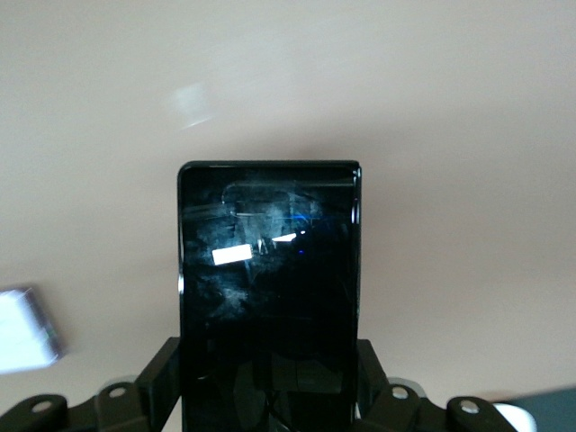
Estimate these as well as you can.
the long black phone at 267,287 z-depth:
5 inches
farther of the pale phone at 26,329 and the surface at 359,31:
the pale phone at 26,329
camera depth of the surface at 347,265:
5 inches
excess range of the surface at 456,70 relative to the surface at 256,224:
6 inches
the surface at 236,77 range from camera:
11 inches
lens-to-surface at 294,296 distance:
5 inches
